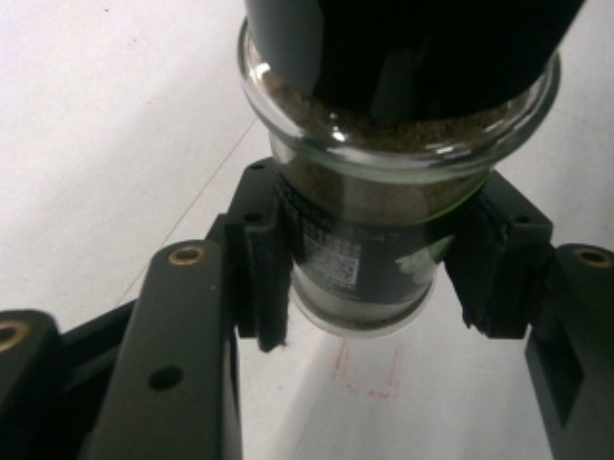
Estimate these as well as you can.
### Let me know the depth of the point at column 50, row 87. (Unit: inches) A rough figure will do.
9 inches

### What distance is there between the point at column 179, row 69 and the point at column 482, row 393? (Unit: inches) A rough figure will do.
9 inches

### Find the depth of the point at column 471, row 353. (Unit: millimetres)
173 millimetres

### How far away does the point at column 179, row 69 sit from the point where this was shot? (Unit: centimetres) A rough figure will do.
23 centimetres

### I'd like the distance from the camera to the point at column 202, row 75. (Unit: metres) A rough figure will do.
0.23 metres

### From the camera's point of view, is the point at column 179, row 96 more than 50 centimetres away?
No

